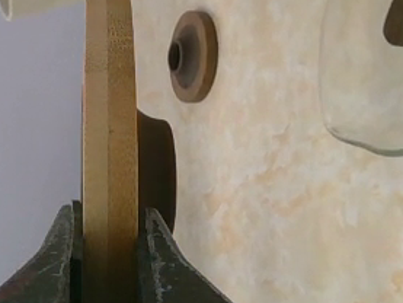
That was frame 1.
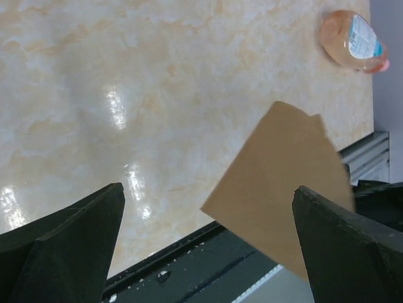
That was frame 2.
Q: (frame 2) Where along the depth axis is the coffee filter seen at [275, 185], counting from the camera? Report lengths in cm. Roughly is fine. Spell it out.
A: twenty-one centimetres
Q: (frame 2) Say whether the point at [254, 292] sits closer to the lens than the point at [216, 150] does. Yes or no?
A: no
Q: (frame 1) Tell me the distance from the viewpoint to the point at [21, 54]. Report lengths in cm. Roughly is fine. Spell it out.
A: eighty-nine centimetres
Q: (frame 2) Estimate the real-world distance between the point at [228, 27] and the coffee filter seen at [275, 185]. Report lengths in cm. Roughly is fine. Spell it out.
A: twenty-six centimetres
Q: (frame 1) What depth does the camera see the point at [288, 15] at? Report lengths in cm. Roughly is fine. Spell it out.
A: forty-seven centimetres
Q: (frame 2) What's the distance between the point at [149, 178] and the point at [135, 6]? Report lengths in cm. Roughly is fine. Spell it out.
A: nineteen centimetres
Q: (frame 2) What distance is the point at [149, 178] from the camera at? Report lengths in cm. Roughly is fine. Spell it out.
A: thirty-four centimetres
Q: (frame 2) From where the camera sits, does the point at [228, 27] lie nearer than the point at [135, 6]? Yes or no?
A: no
